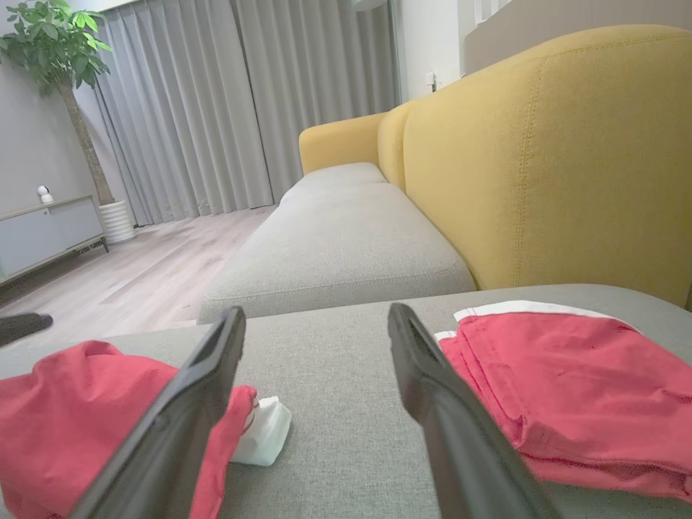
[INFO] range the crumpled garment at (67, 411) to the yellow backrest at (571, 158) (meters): 0.640
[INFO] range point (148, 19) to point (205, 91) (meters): 0.785
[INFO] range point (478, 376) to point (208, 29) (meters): 4.047
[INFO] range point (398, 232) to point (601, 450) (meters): 0.667
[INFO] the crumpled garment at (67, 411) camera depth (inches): 8.0
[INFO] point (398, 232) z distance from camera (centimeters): 84.7
